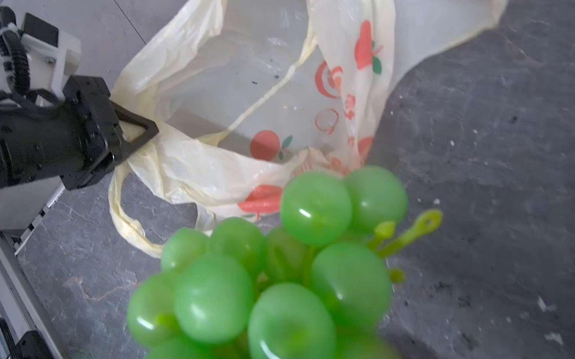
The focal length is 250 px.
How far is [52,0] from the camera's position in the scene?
33.6 centimetres

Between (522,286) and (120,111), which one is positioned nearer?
(120,111)

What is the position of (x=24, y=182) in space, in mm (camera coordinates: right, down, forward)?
(-206, 2, 165)

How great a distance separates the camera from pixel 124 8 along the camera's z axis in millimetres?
426

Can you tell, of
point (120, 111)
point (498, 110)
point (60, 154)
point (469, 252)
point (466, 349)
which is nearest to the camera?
point (60, 154)

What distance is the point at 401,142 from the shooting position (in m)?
0.328

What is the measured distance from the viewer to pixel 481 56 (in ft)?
1.160

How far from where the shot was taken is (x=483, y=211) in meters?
0.289

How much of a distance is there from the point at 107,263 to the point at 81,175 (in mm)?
178

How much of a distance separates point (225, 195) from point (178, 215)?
0.126 meters

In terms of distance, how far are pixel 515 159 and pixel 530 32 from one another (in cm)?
16.2

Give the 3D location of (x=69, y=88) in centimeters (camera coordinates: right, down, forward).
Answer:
(-18.8, -7.5, 19.0)

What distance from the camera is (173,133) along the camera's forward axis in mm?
265

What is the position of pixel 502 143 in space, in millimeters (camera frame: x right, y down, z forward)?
(229, -36, 312)

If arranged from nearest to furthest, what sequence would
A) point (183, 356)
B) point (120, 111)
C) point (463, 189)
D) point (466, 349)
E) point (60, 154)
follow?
point (183, 356) → point (60, 154) → point (120, 111) → point (466, 349) → point (463, 189)

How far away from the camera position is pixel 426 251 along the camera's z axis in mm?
282

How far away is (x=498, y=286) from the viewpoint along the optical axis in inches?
10.43

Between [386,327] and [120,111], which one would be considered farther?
[386,327]

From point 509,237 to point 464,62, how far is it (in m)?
0.205

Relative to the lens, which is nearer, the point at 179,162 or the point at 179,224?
the point at 179,162

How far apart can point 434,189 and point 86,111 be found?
357mm

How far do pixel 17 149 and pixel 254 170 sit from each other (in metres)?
0.188

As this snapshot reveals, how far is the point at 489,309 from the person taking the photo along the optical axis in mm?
259
